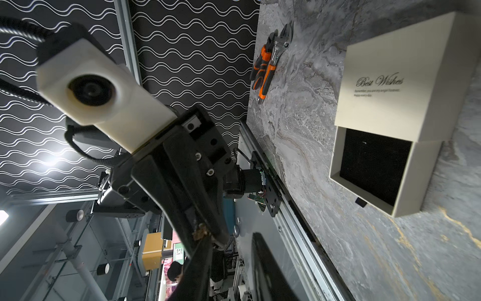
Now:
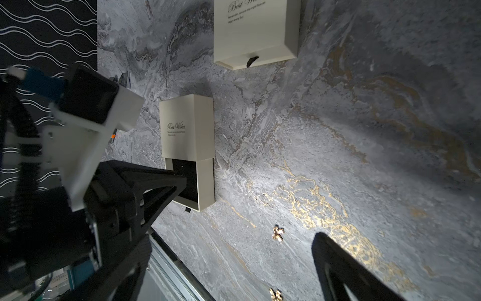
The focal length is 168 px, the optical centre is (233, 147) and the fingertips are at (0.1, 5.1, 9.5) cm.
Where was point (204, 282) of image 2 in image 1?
[355, 292]
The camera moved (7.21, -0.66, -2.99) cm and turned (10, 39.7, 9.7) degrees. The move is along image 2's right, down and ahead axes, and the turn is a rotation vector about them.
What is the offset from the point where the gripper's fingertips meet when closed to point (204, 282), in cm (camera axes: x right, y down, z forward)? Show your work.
Match in image 1: (355, 292)
Lens distortion: small
With the camera's turn undone = (355, 292) rotated by (-10, -39.7, -9.7) degrees = (250, 292)
Parallax in x = 250 - 204 = 46 px
Pixels from centre = 250 - 233 = 17 px
Depth = (focal length * move right - pixels from centre * move ahead) / parallax = (168 * 7.21 - 17 * (-2.99)) / 46 = (1211.28 - (-50.83)) / 46 = 1262.11 / 46 = 27.4 cm
Right of the camera ≈ -4.7 cm
Down from the camera ≈ 20.6 cm
Offset = (right, down, depth) - fingertips = (-4.7, 20.6, 27.4) - (0.1, 5.1, 9.5) = (-4.8, 15.5, 17.9) cm
Between the fingers? no
